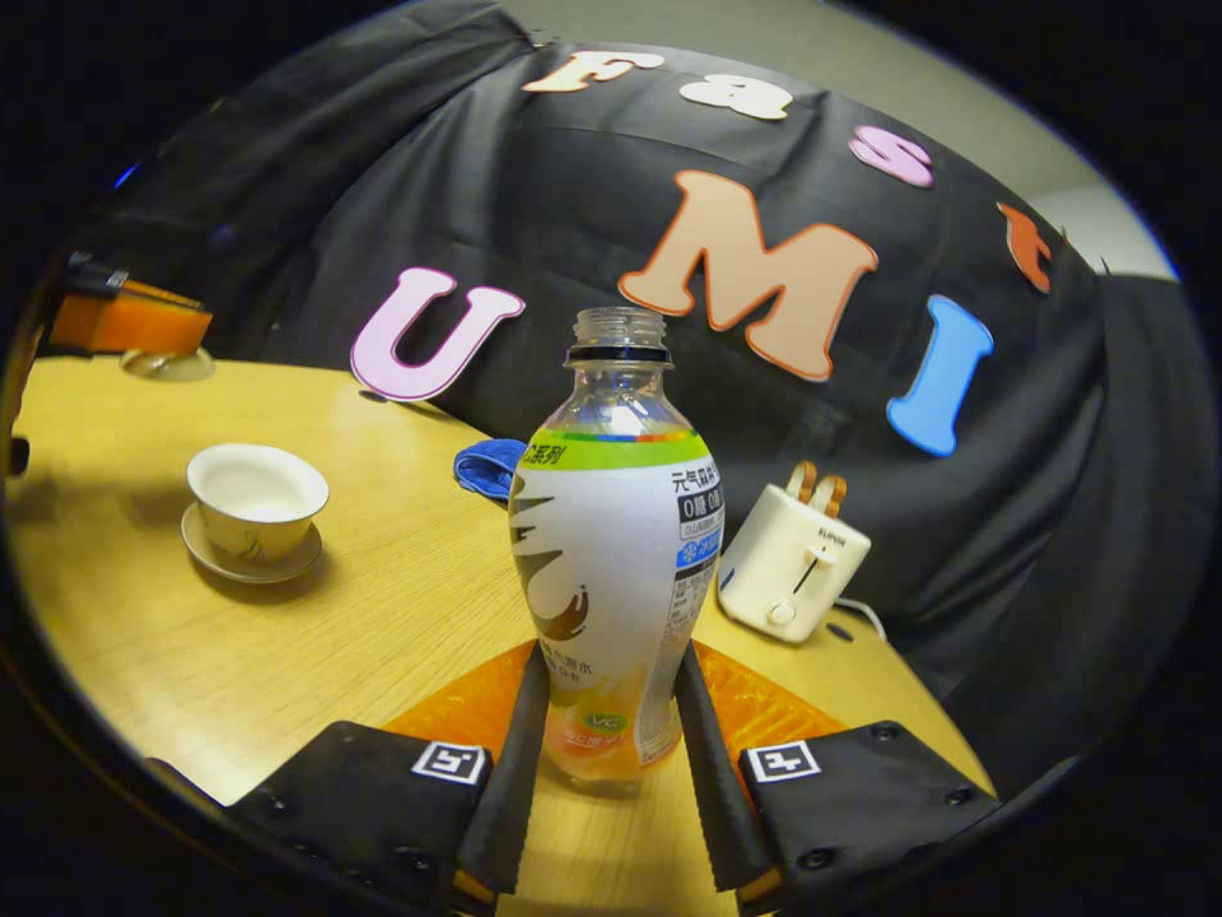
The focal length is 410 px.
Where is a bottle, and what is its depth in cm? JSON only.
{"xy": [616, 511], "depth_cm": 9.3}
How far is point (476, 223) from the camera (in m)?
0.66
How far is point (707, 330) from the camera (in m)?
0.62
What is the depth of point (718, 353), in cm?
62.5
